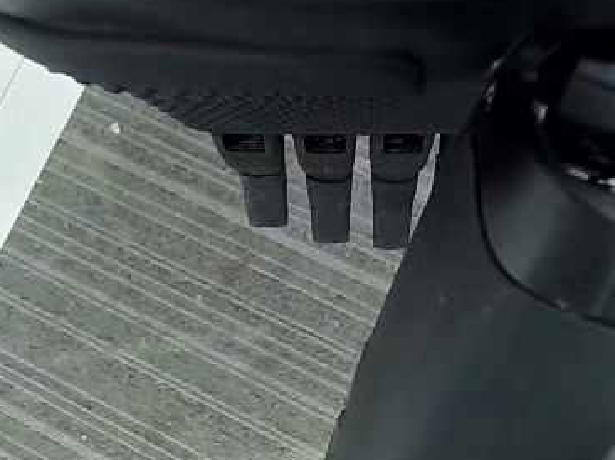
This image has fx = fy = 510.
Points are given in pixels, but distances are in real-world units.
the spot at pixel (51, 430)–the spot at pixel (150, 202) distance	265 mm
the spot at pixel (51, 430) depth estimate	583 mm
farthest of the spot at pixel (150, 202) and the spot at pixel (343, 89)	the spot at pixel (150, 202)
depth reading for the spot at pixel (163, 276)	566 mm
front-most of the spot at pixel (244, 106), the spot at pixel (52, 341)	the spot at pixel (244, 106)
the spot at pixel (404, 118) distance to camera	78 mm
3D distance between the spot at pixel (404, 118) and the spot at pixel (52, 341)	598 mm
